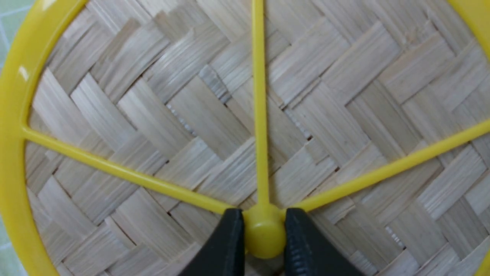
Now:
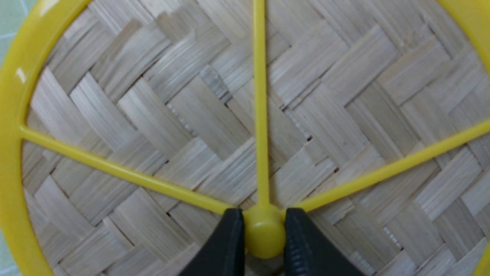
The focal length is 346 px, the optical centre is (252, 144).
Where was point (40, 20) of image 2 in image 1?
moved
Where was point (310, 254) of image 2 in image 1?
on the gripper
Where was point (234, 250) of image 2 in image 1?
on the gripper
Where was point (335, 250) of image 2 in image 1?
on the gripper
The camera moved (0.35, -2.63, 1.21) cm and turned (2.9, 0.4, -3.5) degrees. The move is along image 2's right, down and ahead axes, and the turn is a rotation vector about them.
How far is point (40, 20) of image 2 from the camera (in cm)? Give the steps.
Match in image 1: it moved, so can't triangulate
Depth by eye ≈ 12.0 cm
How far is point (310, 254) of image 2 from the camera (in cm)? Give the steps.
Match in image 1: it moves with the camera, so can't triangulate
Depth by eye ≈ 8.5 cm
